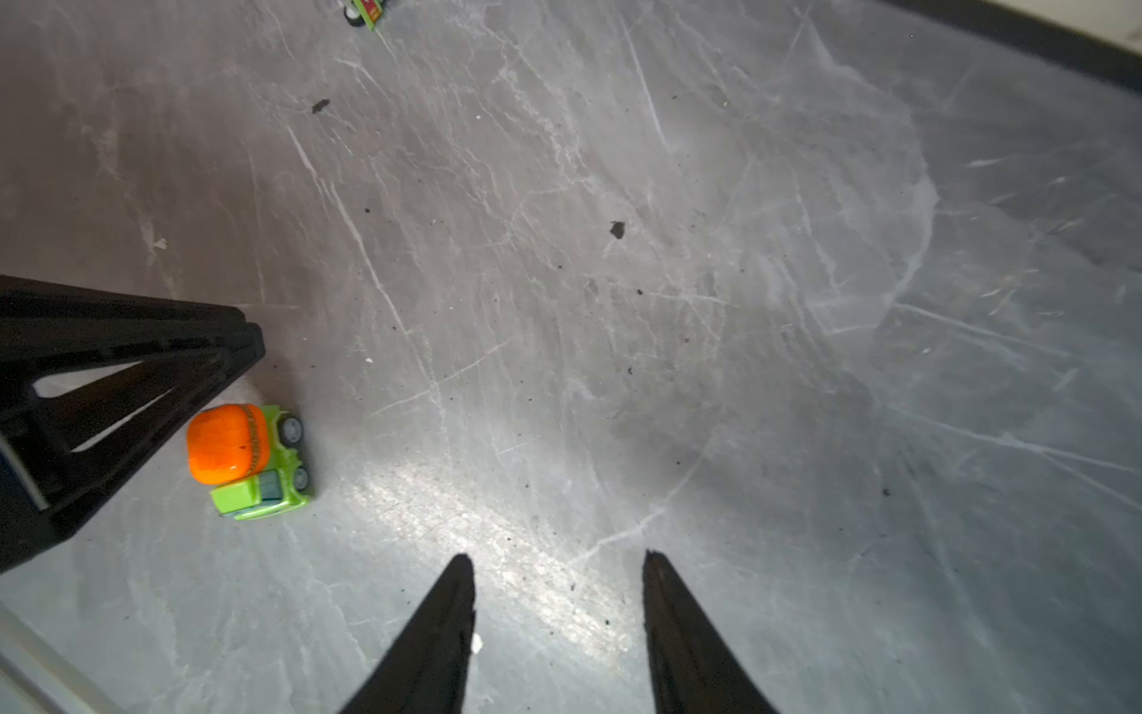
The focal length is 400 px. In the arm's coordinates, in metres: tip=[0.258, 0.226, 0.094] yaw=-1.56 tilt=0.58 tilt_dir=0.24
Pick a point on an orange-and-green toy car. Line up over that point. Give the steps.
Orange-and-green toy car: at (244, 440)
Where the gripper would land: (582, 487)
Offset right in the image ~ -0.138 m
Offset up in the image ~ 0.021 m
Image right, in the arm's axes = (cos(yaw), sin(yaw)) = (cos(-1.56), sin(-1.56)) = (0.011, -1.000)
Image up, in the arm's axes = (-sin(yaw), cos(yaw)) = (1.000, 0.011)
Move = offset right * image right + offset up * image up = -0.138 * (0.011, -1.000) + 0.021 * (1.000, 0.011) = (0.019, 0.138) m
Goal = tip + move = (0.258, 0.226) + (0.019, 0.138) = (0.277, 0.364) m
Length of the move = sqrt(0.019**2 + 0.138**2) = 0.139 m
Lined up before the move (within 0.02 m)? 0.139 >= 0.02, so no
